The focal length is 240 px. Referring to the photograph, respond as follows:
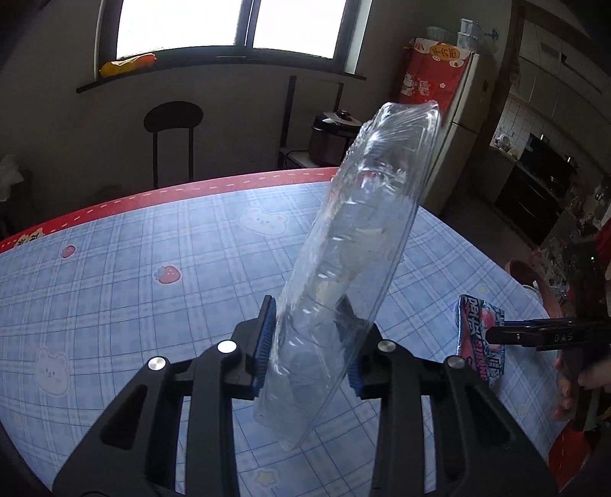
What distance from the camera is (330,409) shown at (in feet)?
0.505

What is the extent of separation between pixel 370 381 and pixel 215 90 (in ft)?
3.855

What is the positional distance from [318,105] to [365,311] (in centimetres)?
142.1

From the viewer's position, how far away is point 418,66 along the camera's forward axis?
1075mm

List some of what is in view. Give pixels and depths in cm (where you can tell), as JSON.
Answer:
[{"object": "chair", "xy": [173, 117], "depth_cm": 69.1}, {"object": "clear plastic tray", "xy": [354, 244]}, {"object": "tabletop", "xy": [133, 267], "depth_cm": 21.2}]

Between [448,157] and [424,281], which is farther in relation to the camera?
[448,157]

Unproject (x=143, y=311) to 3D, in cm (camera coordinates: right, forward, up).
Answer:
(-15.6, 18.1, -6.4)

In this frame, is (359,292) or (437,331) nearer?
(359,292)

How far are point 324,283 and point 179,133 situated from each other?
3.731 feet

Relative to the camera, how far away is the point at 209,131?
0.986 m

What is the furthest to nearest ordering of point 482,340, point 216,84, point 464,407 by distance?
point 216,84 > point 482,340 > point 464,407

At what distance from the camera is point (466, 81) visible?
0.869 meters

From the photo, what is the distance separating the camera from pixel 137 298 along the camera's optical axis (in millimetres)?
188

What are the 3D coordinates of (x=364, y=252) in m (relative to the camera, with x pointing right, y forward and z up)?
(0.021, 0.084, -0.002)

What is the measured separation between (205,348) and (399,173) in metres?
0.190

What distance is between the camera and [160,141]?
85.6cm

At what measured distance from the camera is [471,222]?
2047 mm

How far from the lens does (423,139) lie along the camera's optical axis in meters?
0.078
